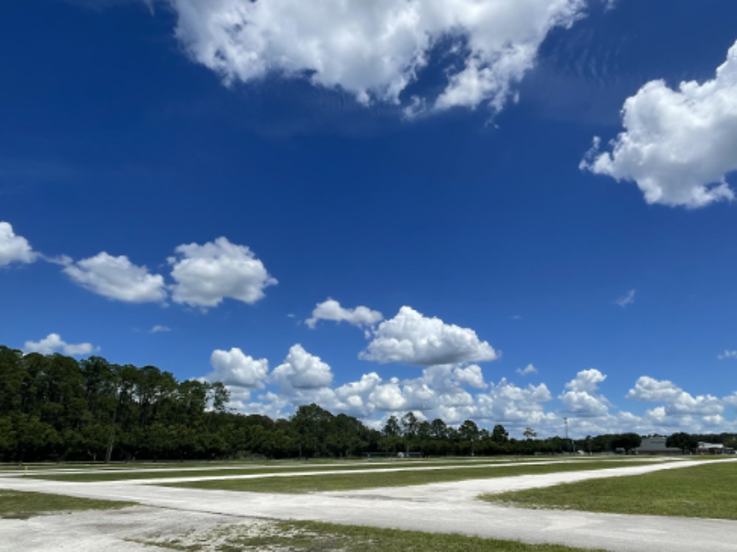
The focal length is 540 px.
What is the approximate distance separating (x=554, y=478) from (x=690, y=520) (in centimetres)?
2388

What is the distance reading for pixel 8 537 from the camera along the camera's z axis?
45.1 feet

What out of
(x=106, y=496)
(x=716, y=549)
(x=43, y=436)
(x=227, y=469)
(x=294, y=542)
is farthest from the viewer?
(x=43, y=436)

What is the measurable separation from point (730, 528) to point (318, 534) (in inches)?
424

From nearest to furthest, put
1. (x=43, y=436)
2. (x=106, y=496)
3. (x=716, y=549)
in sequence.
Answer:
(x=716, y=549) → (x=106, y=496) → (x=43, y=436)

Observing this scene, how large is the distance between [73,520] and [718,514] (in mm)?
19620

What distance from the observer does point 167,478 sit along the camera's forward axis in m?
37.7

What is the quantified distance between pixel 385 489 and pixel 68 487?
16.7 metres

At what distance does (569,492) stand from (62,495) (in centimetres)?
2317

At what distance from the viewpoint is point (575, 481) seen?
109 feet

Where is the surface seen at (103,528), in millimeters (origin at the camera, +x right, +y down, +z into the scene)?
(-6947, 6850, 14992)

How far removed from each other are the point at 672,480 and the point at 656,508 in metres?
20.4

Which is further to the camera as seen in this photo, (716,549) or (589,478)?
(589,478)

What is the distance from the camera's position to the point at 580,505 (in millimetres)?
19180

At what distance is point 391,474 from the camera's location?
145 ft

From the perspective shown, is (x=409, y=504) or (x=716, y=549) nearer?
(x=716, y=549)

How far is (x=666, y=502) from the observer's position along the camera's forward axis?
19552 mm

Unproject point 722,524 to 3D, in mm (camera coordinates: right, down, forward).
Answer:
(9993, 7049, 13973)

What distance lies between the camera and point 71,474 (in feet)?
151

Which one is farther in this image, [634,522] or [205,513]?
[205,513]

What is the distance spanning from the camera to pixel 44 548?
12.2 metres

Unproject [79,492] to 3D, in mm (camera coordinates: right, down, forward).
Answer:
(-13442, 10426, 26777)

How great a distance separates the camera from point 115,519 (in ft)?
55.1
